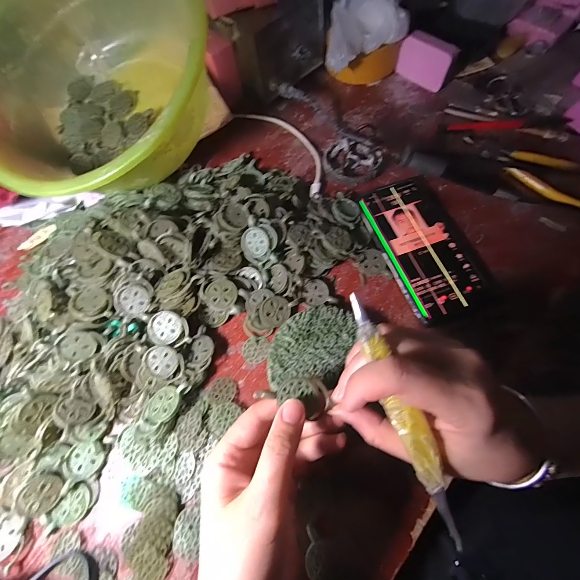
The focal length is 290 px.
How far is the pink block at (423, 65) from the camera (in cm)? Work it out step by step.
Edge pixels: (400, 48), (449, 72)
Actual span ≈ 7.0 cm
Apparent span = √((449 - 400)² + (72 - 48)²) = 55 px
Depth = focal length × actual span / apparent span = 290 × 7.0 / 55 = 36.9 cm
